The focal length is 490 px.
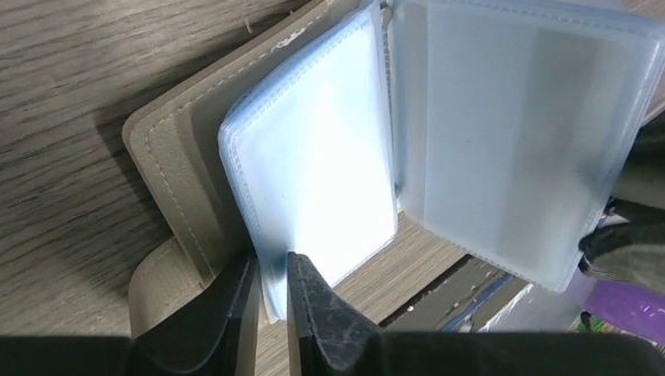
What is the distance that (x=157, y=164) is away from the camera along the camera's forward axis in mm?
108

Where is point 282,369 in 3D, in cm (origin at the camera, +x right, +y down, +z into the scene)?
(-2.2, 7.8, 21.0)

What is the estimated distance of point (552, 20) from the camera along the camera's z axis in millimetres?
113

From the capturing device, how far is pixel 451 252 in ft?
0.928

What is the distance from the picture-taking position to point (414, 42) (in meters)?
0.140

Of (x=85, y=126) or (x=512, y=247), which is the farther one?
(x=512, y=247)

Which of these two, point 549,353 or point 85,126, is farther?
point 85,126

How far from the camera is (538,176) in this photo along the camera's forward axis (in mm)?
140

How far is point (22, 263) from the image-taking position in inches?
3.93

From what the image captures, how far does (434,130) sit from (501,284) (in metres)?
0.257

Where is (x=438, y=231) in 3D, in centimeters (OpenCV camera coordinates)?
(3.7, 1.6, 18.3)

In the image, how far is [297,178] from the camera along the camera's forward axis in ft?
0.439

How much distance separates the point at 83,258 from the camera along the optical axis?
11.1cm

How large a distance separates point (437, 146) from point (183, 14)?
0.088 metres

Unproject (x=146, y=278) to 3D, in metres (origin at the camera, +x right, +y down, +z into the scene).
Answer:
(-0.049, 0.024, 0.126)

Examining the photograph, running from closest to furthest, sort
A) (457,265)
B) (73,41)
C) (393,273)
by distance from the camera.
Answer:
(73,41) < (393,273) < (457,265)

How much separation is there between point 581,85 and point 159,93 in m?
0.094

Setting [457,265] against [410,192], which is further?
[457,265]

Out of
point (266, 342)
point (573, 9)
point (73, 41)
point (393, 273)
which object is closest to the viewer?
point (73, 41)

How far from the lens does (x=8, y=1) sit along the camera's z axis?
77 mm

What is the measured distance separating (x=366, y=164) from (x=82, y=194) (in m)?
0.084

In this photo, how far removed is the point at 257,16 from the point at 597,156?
8.8 cm

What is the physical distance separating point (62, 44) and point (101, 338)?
0.239 ft
